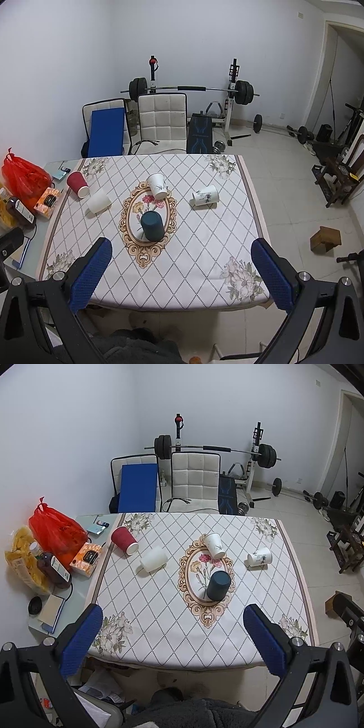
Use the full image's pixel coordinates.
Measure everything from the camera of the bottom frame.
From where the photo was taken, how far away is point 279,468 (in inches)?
88.33

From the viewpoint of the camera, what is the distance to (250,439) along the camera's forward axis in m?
1.974

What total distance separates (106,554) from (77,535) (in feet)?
0.542

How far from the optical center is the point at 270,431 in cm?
181.4

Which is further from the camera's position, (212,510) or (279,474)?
(279,474)

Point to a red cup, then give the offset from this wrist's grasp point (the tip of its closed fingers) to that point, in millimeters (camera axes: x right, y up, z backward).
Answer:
[124,540], offset (-229, 66, -555)

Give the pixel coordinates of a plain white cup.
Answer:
[153, 558]

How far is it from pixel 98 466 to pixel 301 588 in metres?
1.464

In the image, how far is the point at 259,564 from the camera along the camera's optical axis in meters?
0.650

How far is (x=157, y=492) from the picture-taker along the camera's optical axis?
1426 mm

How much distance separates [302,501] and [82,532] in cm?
317.7

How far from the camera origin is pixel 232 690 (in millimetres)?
827

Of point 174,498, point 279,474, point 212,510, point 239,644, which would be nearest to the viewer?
point 239,644

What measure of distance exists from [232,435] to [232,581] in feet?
7.231

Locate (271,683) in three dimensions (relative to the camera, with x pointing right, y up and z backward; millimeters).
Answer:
(681, -987, -818)

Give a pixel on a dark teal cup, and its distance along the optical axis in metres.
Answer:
(218,586), 0.512 metres

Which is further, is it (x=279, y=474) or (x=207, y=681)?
(x=279, y=474)

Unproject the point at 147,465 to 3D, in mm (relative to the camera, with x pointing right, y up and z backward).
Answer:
(-272, 653, -1262)

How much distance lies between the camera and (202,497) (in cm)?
149.5

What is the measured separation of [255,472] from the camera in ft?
7.801
